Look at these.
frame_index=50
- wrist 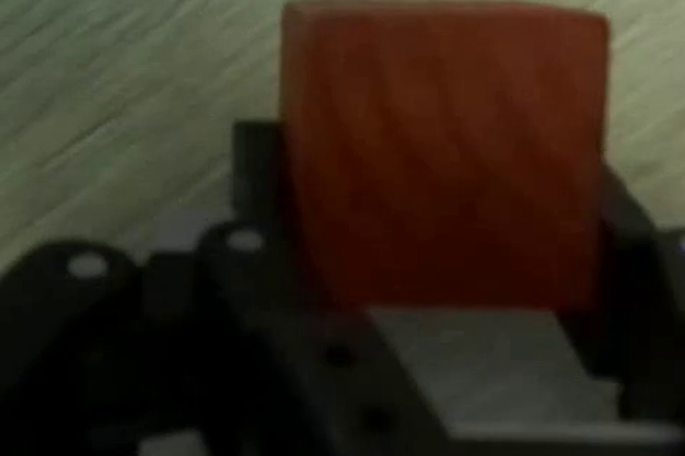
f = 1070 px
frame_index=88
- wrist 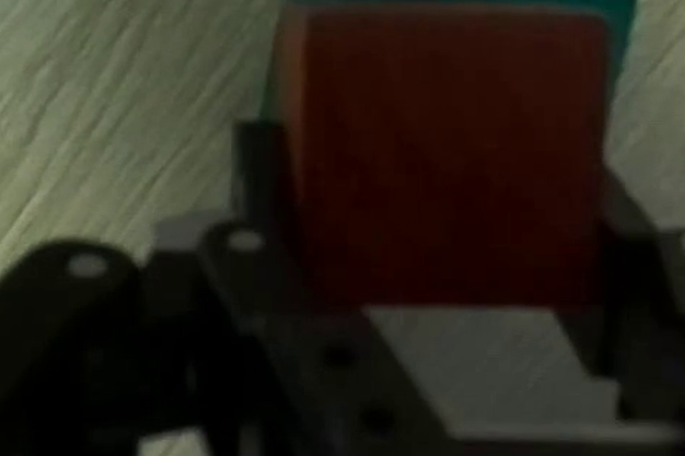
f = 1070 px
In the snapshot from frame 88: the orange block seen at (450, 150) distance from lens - 14.2 centimetres
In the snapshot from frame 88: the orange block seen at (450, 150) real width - 4.1 centimetres
